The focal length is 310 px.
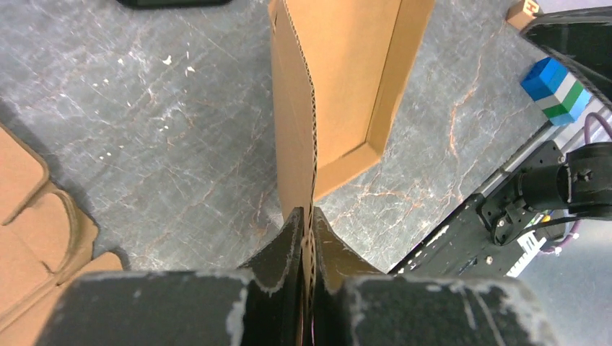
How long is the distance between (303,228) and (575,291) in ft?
1.88

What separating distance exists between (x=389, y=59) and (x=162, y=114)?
0.24 metres

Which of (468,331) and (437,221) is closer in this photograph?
(468,331)

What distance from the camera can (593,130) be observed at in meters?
0.54

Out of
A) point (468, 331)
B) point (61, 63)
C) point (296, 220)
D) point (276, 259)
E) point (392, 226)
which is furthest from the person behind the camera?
point (392, 226)

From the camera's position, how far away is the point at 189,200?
1.079 feet

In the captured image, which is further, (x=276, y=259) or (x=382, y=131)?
(x=382, y=131)

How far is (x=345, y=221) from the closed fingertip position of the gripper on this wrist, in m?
0.24

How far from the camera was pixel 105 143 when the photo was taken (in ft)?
1.02

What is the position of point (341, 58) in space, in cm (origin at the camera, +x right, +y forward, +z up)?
(2.5, 26.2, 9.8)

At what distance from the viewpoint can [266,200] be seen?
0.35 metres

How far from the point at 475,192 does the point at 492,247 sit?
8.0 cm

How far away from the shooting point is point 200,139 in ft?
1.12

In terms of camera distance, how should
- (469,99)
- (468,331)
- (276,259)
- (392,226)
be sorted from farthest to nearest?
(469,99) > (392,226) > (276,259) > (468,331)

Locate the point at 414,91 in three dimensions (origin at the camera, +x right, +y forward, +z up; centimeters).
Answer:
(14.6, 43.8, 11.6)

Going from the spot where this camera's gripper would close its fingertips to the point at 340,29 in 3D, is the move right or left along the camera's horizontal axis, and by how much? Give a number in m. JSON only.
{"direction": "right", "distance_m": 0.025}

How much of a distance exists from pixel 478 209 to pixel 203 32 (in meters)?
0.43

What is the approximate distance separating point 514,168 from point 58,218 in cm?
56.9

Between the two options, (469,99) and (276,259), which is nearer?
(276,259)

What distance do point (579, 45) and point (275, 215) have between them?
0.944ft

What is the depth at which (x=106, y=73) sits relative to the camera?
0.32m

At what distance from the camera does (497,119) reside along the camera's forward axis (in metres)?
0.48

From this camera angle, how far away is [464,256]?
42.4 centimetres

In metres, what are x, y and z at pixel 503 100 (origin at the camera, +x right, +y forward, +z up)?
(0.305, 0.491, 0.117)

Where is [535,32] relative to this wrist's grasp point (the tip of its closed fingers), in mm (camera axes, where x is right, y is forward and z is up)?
(115, 6, 90)

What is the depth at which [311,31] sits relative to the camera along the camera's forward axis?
22.9 centimetres

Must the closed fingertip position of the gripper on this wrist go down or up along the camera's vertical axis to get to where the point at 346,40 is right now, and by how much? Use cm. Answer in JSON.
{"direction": "up", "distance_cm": 12.7}
